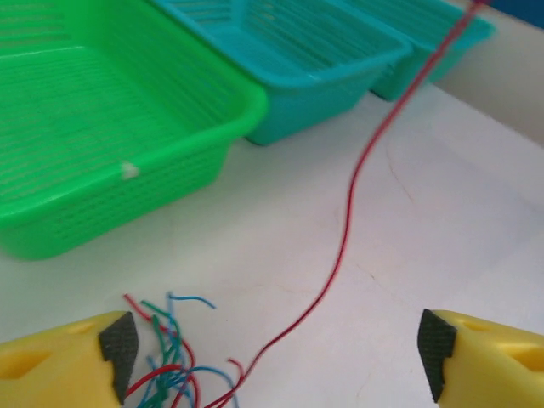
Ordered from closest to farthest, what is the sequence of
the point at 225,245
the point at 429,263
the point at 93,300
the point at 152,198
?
1. the point at 93,300
2. the point at 152,198
3. the point at 225,245
4. the point at 429,263

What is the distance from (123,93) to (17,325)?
0.931ft

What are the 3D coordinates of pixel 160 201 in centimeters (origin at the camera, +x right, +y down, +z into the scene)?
(-9.8, -0.2, 29.0)

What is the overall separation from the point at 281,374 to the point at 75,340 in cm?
19.1

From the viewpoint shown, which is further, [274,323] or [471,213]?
[471,213]

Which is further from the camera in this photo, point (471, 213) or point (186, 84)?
point (471, 213)

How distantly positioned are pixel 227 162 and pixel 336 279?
169 millimetres

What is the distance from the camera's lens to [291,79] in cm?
29.5

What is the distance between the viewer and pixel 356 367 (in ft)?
0.810

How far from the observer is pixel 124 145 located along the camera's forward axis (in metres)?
0.347

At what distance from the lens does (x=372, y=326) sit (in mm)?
271

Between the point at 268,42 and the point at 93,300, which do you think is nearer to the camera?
the point at 93,300

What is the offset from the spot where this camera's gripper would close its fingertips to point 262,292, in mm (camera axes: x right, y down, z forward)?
(-10, 38, 179)

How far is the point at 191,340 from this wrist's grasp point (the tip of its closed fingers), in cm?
16.8

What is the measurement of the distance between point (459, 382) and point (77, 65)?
0.507 metres

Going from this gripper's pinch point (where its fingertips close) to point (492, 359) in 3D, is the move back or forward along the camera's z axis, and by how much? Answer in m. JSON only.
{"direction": "back", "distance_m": 0.029}

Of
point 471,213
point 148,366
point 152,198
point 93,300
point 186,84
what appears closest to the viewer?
point 148,366

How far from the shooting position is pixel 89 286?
0.817 ft

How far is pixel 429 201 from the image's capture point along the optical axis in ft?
1.279

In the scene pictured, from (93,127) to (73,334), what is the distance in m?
0.333

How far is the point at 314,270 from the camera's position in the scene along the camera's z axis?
29.6 centimetres

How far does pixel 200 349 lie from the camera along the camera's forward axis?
0.235 metres

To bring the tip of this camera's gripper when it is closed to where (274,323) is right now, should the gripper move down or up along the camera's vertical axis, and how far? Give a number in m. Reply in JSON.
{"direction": "down", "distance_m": 0.058}

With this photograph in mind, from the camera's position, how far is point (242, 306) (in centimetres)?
26.2

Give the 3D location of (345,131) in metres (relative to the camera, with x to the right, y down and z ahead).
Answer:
(0.099, -0.098, 0.452)

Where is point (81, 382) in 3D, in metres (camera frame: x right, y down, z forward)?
(-0.041, 0.038, 0.070)

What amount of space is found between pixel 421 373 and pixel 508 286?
14.9cm
